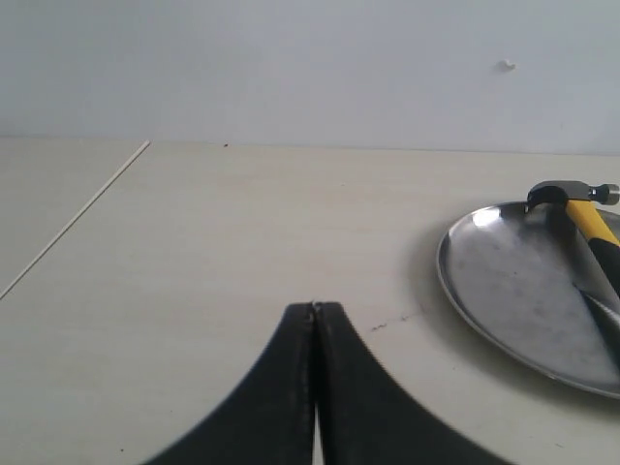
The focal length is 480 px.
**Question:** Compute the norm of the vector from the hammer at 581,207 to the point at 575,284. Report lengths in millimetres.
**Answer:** 97 mm

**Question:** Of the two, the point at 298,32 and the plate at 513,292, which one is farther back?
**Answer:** The point at 298,32

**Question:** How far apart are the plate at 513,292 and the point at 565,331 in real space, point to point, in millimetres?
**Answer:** 54 mm

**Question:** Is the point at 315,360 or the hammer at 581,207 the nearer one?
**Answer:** The point at 315,360

